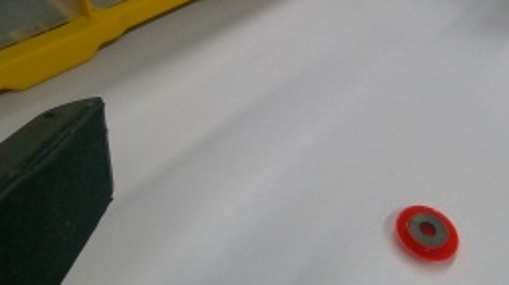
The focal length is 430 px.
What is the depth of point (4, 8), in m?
0.252
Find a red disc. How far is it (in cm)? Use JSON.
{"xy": [428, 236], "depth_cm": 20.0}
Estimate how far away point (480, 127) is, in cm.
26.8
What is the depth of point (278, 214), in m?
0.213
